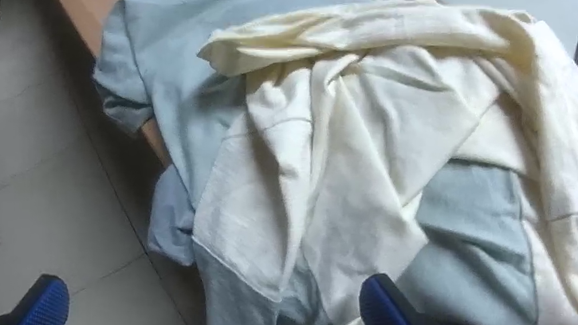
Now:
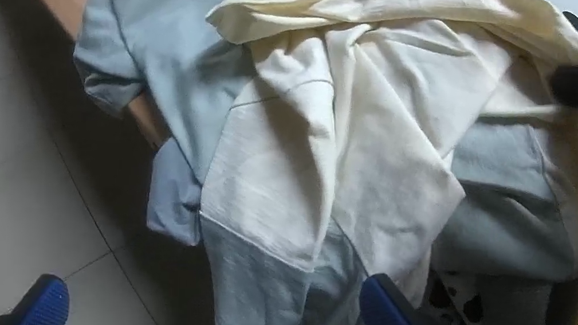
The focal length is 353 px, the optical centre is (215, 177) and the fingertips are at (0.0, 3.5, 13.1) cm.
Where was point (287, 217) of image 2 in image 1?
[261, 248]
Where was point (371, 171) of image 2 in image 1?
[335, 211]
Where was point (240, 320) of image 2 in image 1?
out of view
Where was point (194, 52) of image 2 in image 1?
[195, 81]
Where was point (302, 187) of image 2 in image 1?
[276, 221]
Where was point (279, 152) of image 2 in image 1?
[259, 186]
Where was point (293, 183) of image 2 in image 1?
[269, 216]
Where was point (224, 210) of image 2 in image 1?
[211, 236]
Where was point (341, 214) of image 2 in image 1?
[308, 250]
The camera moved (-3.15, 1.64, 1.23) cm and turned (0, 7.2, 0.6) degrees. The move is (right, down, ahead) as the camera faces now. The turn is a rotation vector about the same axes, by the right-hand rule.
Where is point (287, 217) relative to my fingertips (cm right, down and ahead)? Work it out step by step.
Match in image 1: (261, 248)
Lens distortion: small
With the camera's turn undone = (261, 248) rotated by (0, -7.2, -0.6) degrees = (217, 247)
Disparity in x = 217 - 287 = -70 px
Pixels from centre = 217 - 215 = 2 px
Depth = (focal length * move right - pixels from centre * move ahead) / disparity = (353 * (-3.15) - 2 * 1.23) / (-70) = (-1111.95 - 2.46) / (-70) = -1114.41 / (-70) = 15.9 cm
Right of the camera = (x - centre x) * depth / focal length = (287 - 215) * 15.9 / 353 = 3.2 cm
Down from the camera = (y - centre y) * depth / focal length = (217 - 177) * 15.9 / 353 = 1.8 cm
From the fingertips = (right, down, depth) - fingertips = (3.2, 1.8, 15.9) - (0.0, 3.5, 13.1) = (3.2, -1.7, 2.8) cm
Would the fingertips close on that exact spot? no
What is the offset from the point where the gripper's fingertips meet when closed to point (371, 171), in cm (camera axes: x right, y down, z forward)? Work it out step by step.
Match in image 1: (335, 211)
Lens distortion: small
With the camera's turn undone = (335, 211) rotated by (0, -7.2, -0.6) degrees = (288, 209)
Disparity in x = 288 - 371 = -83 px
Pixels from centre = 288 - 215 = 73 px
Depth = (focal length * move right - pixels from centre * move ahead) / disparity = (353 * (-3.15) - 73 * 1.23) / (-83) = (-1111.95 - 89.79) / (-83) = -1201.74 / (-83) = 14.5 cm
Right of the camera ≈ 6.9 cm
Down from the camera ≈ -0.3 cm
From the fingertips = (right, down, depth) - fingertips = (6.9, -0.3, 14.5) - (0.0, 3.5, 13.1) = (6.9, -3.8, 1.4) cm
Would the fingertips close on that exact spot? no
